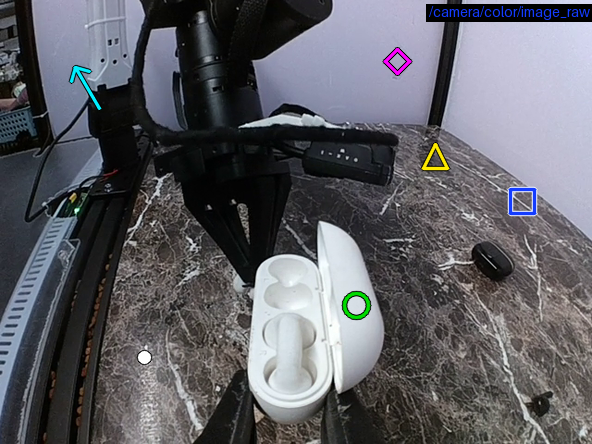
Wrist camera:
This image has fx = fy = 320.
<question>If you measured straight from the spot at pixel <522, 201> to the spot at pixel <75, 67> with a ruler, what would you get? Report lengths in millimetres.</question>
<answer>Between the spot at pixel <522, 201> and the spot at pixel <75, 67>, the distance is 933 millimeters.</answer>
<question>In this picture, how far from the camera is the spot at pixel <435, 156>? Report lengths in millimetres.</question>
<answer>The spot at pixel <435, 156> sits 579 millimeters from the camera.</answer>
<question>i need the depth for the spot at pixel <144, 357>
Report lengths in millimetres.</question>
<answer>In this image, the depth of the spot at pixel <144, 357> is roughly 222 millimeters.</answer>
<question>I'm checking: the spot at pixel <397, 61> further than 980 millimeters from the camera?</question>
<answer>No.</answer>
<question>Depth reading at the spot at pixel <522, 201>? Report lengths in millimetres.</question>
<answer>The depth of the spot at pixel <522, 201> is 456 millimeters.</answer>
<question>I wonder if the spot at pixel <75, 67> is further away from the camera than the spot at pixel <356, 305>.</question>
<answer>Yes.</answer>
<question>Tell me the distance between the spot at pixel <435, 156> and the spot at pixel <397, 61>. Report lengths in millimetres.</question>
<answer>The actual distance between the spot at pixel <435, 156> and the spot at pixel <397, 61> is close to 299 millimeters.</answer>
